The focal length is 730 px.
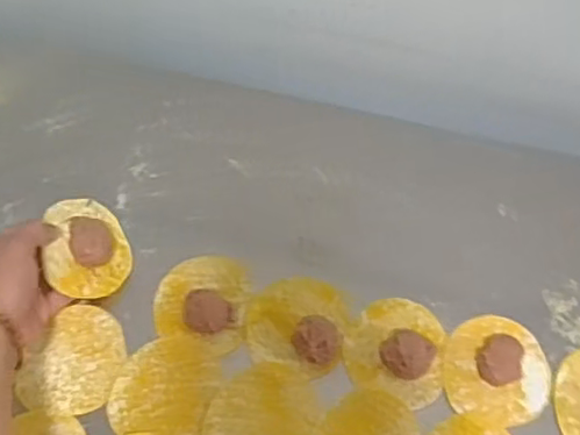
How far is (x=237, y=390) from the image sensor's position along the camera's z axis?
0.546 m

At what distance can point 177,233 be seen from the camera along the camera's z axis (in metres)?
0.617

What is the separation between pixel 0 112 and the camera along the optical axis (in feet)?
2.233

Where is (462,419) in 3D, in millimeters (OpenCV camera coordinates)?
(127, 149, 536)

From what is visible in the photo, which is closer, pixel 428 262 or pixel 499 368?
pixel 499 368

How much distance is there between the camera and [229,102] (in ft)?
2.266

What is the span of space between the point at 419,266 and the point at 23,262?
0.311 metres

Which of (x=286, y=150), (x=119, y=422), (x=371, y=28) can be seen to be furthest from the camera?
(x=371, y=28)

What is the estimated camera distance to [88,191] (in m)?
0.633

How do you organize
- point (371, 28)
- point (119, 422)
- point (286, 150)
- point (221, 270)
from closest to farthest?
point (119, 422) < point (221, 270) < point (286, 150) < point (371, 28)

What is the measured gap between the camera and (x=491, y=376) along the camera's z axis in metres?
0.542

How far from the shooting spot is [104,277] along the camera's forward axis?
578mm

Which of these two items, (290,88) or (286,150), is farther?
(290,88)

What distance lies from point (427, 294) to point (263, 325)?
138 millimetres

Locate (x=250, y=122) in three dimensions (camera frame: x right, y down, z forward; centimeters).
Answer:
(-3.7, -8.8, 67.8)

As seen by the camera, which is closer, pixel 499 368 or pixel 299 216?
pixel 499 368

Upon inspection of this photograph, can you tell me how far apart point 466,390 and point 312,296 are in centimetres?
13.9

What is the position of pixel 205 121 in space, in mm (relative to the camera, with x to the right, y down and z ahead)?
(-79, -90, 681)

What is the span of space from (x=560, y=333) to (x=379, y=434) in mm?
167

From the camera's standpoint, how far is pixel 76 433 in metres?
0.530

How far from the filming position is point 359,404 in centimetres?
54.2

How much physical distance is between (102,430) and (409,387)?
23.0 centimetres

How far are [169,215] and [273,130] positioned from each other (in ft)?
0.417
